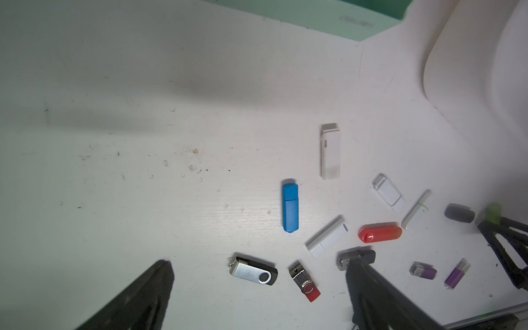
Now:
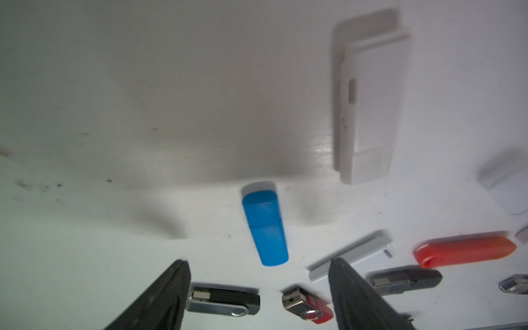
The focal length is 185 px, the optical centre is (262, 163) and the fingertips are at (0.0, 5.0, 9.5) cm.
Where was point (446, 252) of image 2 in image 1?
[373, 233]
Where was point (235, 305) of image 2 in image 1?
[263, 270]
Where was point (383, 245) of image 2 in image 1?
[342, 222]
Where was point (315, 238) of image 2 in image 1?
[310, 219]
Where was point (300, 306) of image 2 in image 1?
[301, 276]
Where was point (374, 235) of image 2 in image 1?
[338, 218]
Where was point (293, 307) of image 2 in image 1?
[297, 277]
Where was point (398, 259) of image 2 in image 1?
[350, 235]
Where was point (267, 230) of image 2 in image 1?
[292, 203]
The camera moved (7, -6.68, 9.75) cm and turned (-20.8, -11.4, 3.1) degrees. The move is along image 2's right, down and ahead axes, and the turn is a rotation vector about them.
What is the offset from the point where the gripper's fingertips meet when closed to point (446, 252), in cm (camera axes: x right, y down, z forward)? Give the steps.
Match in image 1: (373, 233)
Lens distortion: small
With the camera's turn undone = (373, 233) rotated by (20.8, 11.4, -3.1) degrees = (423, 160)
Disparity in y = 160 − 252 = -92 px
Pixels from centre = 160 − 163 = -3 px
Depth = (focal length × move down − pixels from centre × move ahead) ÷ disparity = (185 × (-6.68) − (-3) × 9.75) ÷ (-92) = (-1235.8 − (-29.25)) ÷ (-92) = -1206.55 ÷ (-92) = 13.1 cm
Right of the camera ≈ 13.1 cm
Down from the camera ≈ 6.0 cm
From the fingertips = (right, down, depth) − fingertips = (13.1, 6.0, 13.1) − (0.0, 5.0, 9.5) = (13.1, 1.0, 3.6) cm
Would closing now pinch that exact spot? no
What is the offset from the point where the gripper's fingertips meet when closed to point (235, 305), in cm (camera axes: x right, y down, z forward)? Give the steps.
Match in image 1: (263, 270)
Lens distortion: small
With the camera's turn undone = (263, 270) rotated by (20.8, 11.4, -3.1) degrees = (302, 193)
Disparity in y = 193 − 305 = -112 px
Pixels from centre = 193 − 163 = 30 px
Depth = (focal length × move down − pixels from centre × move ahead) ÷ disparity = (185 × (-6.68) − 30 × 9.75) ÷ (-112) = (-1235.8 − 292.5) ÷ (-112) = -1528.3 ÷ (-112) = 13.6 cm
Right of the camera ≈ -2.0 cm
Down from the camera ≈ 9.8 cm
From the fingertips = (right, down, depth) − fingertips = (-2.0, 9.8, 13.6) − (0.0, 5.0, 9.5) = (-2.0, 4.8, 4.1) cm
Would closing now pinch that exact spot? no
